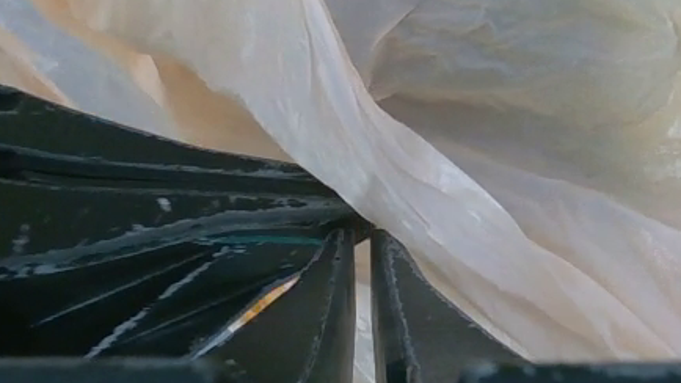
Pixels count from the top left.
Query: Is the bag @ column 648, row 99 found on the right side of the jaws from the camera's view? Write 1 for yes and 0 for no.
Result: 1
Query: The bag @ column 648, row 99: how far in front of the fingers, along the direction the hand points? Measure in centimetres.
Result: 6.4 cm
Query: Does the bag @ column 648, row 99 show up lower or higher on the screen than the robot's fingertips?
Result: higher
